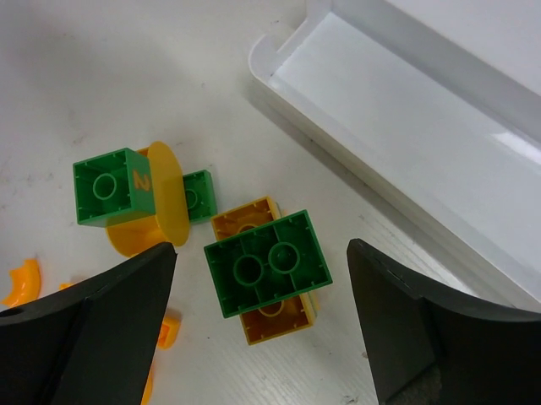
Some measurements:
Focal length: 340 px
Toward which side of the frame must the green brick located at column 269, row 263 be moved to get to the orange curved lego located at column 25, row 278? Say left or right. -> Left
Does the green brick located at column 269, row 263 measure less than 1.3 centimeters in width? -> No
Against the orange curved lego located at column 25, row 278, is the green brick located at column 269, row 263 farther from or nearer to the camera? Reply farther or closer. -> Closer
